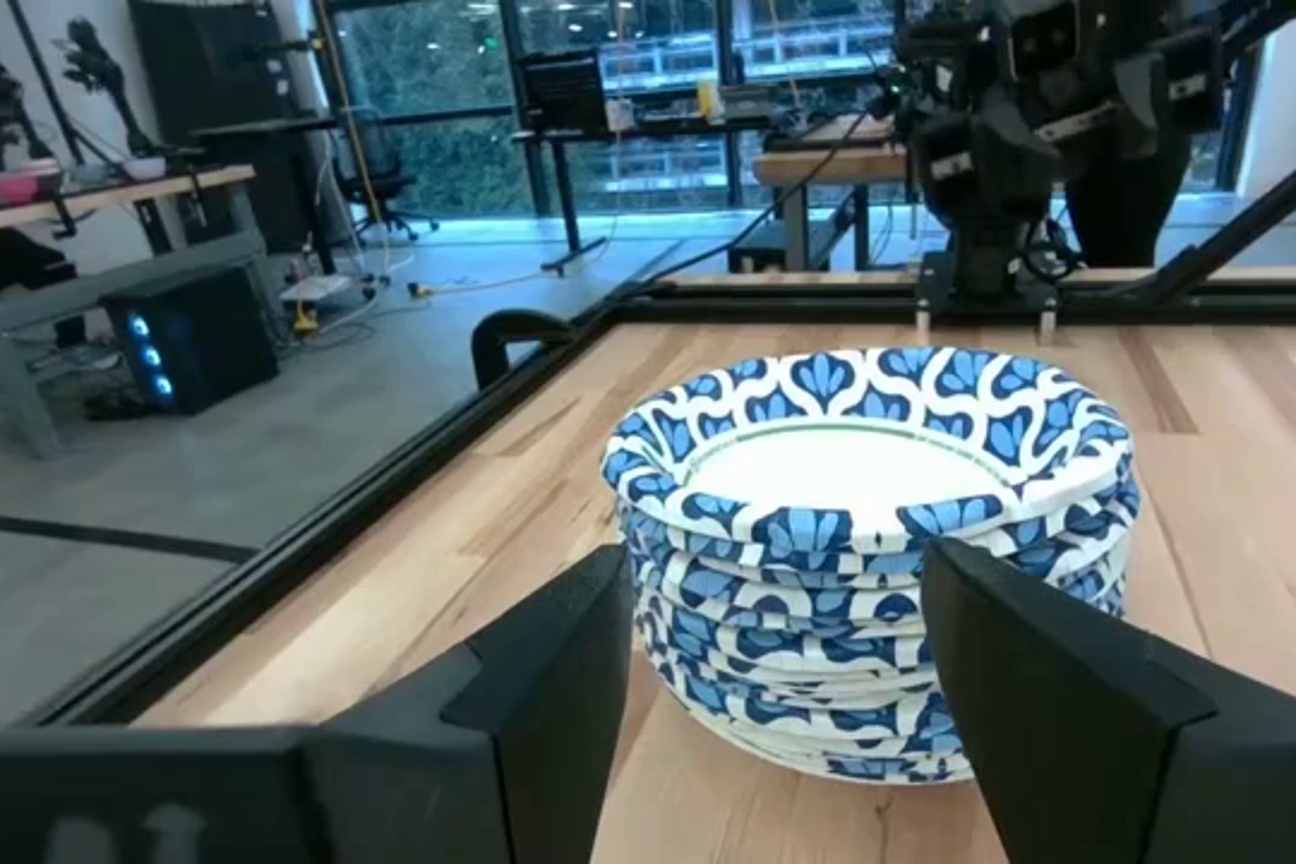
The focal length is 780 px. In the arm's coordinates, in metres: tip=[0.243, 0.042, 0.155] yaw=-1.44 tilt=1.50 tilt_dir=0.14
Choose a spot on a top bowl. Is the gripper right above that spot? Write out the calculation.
Top bowl: at (872, 452)
Going straight down, the gripper lands: below the image
Gap right in the image ≈ 0.055 m
Gap up in the image ≈ 0.206 m
Image right, in the arm's axes = (cos(yaw), sin(yaw)) = (cos(-1.44), sin(-1.44)) = (0.130, -0.991)
Image up, in the arm's axes = (-sin(yaw), cos(yaw)) = (0.991, 0.130)
Move = gap right * image right + gap up * image up = 0.055 * (0.130, -0.991) + 0.206 * (0.991, 0.130) = (0.211, -0.028) m
New position = tip + move = (0.243, 0.042) + (0.211, -0.028) = (0.454, 0.014) m
Distance to move = sqrt(0.211^2 + (-0.028)^2) = 0.213 m
Lined up (within 0.02 m)? 0.213 >= 0.02, so no
